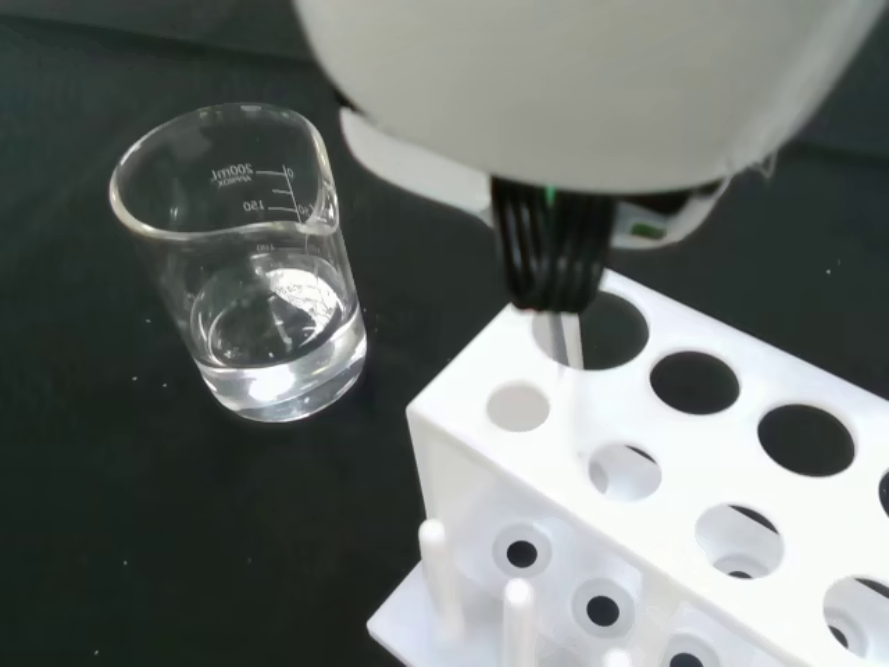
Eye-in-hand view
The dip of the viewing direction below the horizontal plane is 50°.
